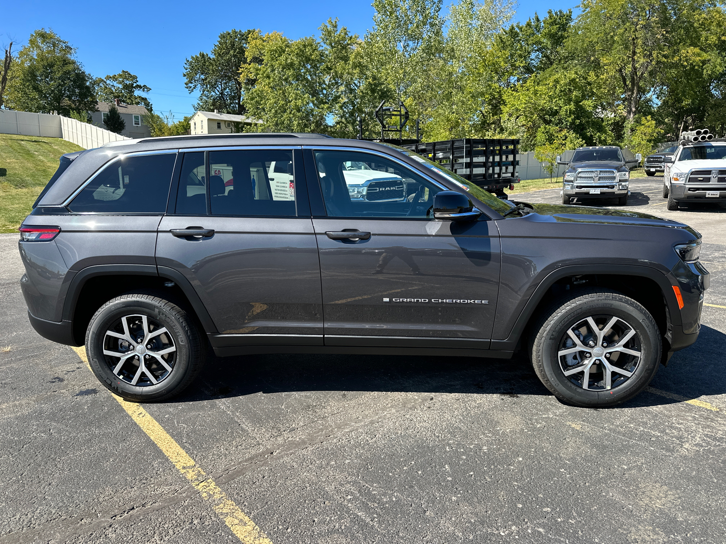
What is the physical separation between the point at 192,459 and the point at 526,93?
117 feet

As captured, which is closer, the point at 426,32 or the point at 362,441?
the point at 362,441

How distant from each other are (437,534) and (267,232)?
6.84ft

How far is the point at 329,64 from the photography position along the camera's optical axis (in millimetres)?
41594

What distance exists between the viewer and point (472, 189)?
12.3 ft

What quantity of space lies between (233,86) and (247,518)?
272 feet

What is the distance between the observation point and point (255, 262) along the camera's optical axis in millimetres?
3523

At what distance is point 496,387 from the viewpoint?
3.96 meters

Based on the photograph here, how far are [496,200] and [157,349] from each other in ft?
8.80

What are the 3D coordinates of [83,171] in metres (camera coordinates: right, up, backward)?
(-2.00, 0.72, -3.79)

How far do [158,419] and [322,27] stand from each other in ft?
144

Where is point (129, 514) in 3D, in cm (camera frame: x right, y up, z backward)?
(-114, -118, -258)

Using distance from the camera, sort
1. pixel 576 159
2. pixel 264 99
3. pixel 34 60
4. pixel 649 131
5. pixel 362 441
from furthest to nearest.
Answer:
pixel 34 60 → pixel 264 99 → pixel 649 131 → pixel 576 159 → pixel 362 441

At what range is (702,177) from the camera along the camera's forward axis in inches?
553

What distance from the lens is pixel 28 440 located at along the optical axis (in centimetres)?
328

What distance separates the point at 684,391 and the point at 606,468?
136 cm

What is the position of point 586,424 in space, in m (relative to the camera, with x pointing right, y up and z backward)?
(1.42, -0.98, -3.38)

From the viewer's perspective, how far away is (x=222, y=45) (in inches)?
2936

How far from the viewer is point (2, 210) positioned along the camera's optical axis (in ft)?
59.5

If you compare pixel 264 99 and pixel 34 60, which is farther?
pixel 34 60

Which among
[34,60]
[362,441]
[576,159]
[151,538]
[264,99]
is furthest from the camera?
[34,60]

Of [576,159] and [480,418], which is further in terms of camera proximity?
[576,159]

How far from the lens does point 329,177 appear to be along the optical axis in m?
3.64
